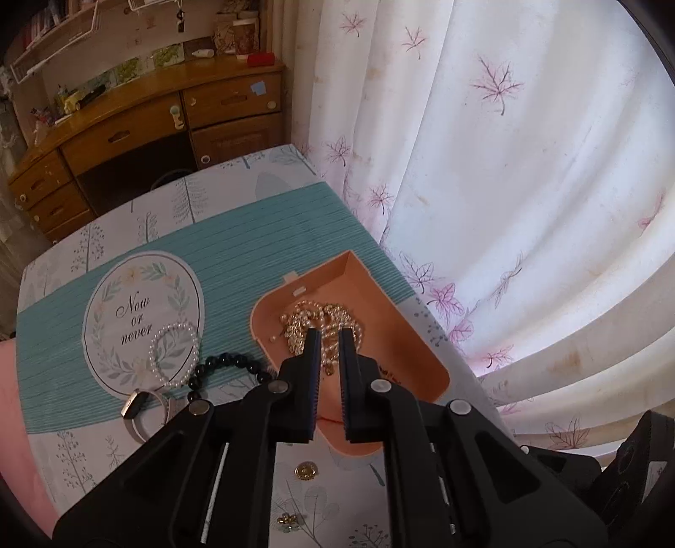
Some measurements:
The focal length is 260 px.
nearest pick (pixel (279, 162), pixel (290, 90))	Pixel (279, 162).
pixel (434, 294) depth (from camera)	505 mm.
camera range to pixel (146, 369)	224 mm.
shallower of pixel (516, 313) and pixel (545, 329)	Pixel (545, 329).
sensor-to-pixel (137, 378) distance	215 mm.
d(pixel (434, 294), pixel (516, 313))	236 mm.
